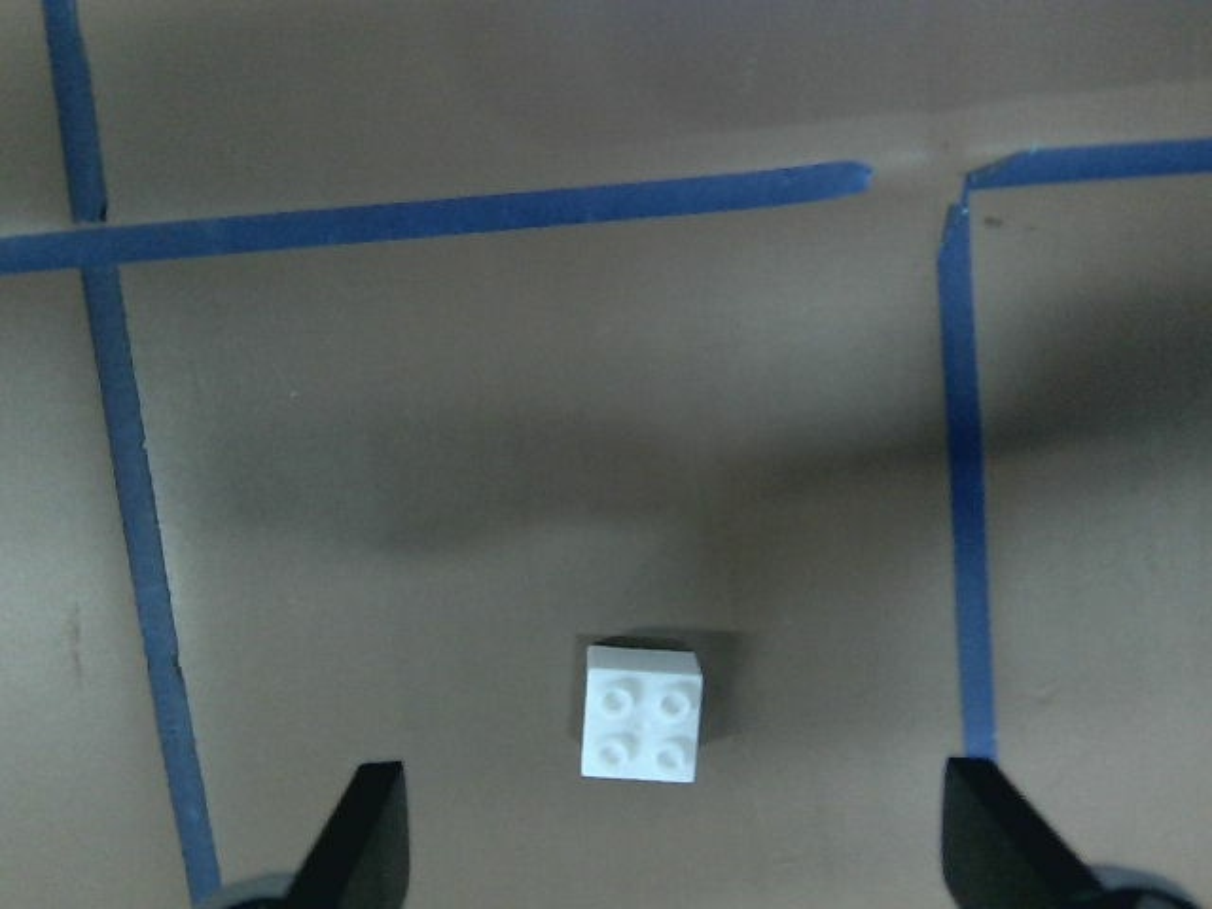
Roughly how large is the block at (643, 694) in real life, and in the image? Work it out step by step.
True size ~ 3.5 cm
Endpoints: (638, 778), (646, 650)
Apparent size = sqrt((646 - 638)**2 + (778 - 650)**2) = 128 px
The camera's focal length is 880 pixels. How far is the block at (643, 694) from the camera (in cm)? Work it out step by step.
Distance = focal length * true size / apparent size = 880 * 3.5 / 128 = 24.1 cm
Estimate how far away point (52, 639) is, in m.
0.244
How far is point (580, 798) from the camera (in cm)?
25.6
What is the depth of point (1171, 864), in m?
0.264
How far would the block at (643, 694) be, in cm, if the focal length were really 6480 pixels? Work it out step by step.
Distance = focal length * true size / apparent size = 6480 * 3.5 / 128 = 177.2 cm
